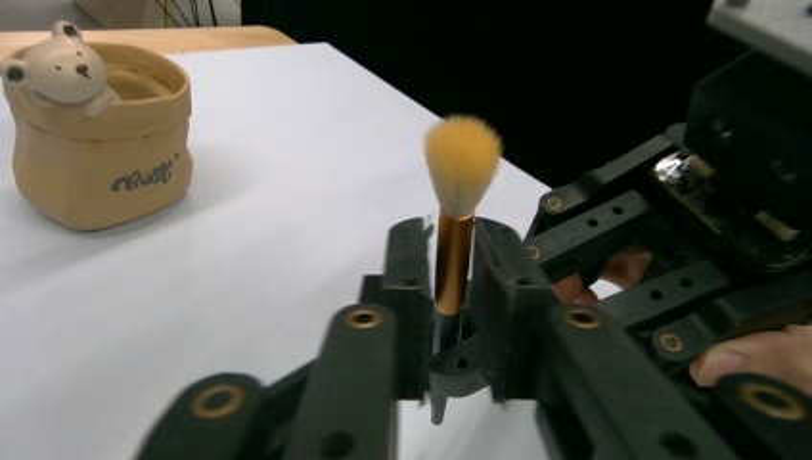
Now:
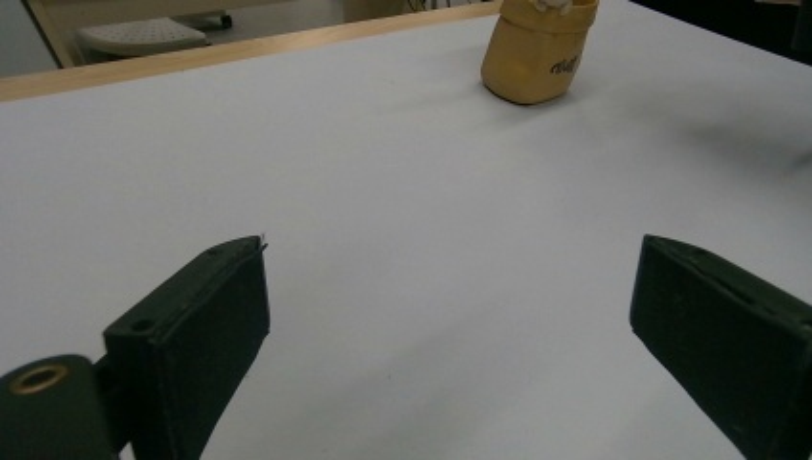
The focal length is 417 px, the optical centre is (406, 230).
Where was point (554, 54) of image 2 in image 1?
[108, 167]
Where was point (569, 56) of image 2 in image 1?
[147, 166]
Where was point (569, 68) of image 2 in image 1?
[158, 178]
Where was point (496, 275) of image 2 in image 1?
out of view
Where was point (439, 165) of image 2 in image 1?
out of view
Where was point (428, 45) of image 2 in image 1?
out of view
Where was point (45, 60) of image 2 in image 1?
out of view
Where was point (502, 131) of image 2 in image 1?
[8, 294]
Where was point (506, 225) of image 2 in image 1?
out of view
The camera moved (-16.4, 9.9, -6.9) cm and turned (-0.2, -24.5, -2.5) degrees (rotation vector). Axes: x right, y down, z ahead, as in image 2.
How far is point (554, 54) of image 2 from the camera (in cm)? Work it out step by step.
Match in image 1: (108, 167)
Lens distortion: small
With the camera's turn undone = (108, 167) rotated by (0.2, 24.5, 2.5) degrees = (327, 169)
Parallax in x = 327 − 554 = -227 px
Pixels from centre = 327 − 406 = -79 px
Depth = (focal length × move right − pixels from centre × move ahead) / parallax = (417 × (-16.4) − (-79) × (-6.9)) / (-227) = (-6838.8 − 545.1) / (-227) = -7383.9 / (-227) = 32.5 cm
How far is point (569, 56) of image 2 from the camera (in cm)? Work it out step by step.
Match in image 1: (147, 166)
Lens distortion: small
With the camera's turn undone = (147, 166) rotated by (0.2, 24.5, 2.5) degrees = (355, 168)
Parallax in x = 355 − 569 = -214 px
Pixels from centre = 355 − 406 = -51 px
Depth = (focal length × move right − pixels from centre × move ahead) / parallax = (417 × (-16.4) − (-51) × (-6.9)) / (-214) = (-6838.8 − 351.9) / (-214) = -7190.7 / (-214) = 33.6 cm
